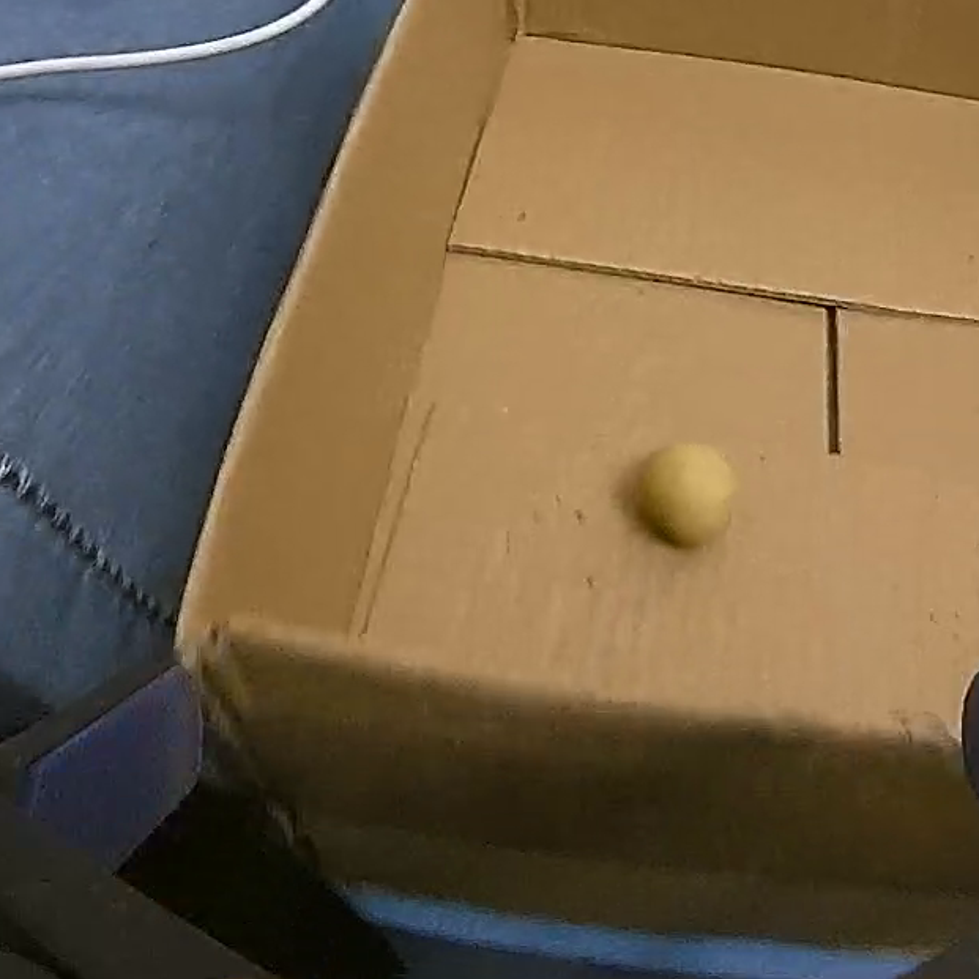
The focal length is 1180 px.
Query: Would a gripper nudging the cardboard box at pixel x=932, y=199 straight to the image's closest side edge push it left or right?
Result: right
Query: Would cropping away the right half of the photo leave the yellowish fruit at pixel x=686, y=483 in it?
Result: no
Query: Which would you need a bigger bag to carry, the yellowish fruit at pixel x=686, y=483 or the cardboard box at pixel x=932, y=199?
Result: the cardboard box
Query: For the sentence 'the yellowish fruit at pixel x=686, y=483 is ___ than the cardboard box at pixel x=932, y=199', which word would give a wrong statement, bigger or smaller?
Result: bigger
